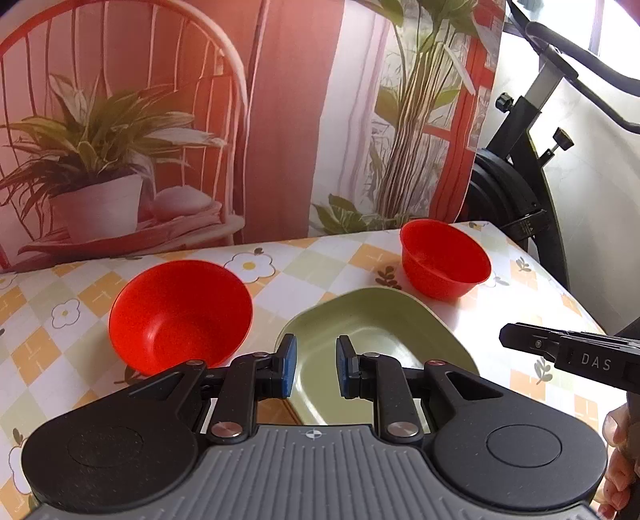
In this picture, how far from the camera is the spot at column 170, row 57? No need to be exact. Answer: 24 cm
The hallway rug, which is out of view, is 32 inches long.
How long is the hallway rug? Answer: 32 inches
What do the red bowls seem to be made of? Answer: Shiny plastic
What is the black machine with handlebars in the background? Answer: It looks like an exercise bike.
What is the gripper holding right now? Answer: The gripper isn't holding anything.
